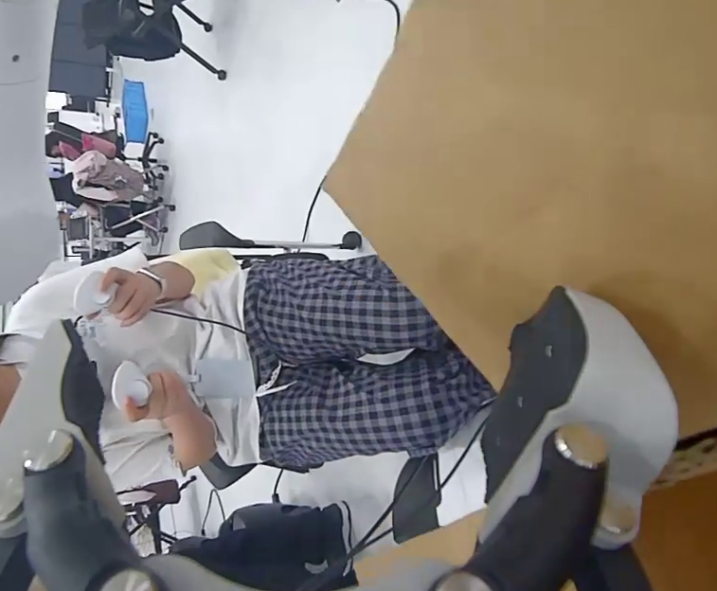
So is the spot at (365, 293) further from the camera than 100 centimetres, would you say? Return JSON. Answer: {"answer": false}
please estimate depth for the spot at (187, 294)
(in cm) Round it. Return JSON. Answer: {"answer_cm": 85}
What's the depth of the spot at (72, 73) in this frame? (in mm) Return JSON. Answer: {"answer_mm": 3809}
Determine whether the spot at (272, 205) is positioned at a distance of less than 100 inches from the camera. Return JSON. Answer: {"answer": true}
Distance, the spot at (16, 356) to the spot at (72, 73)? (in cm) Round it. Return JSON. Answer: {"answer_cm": 425}
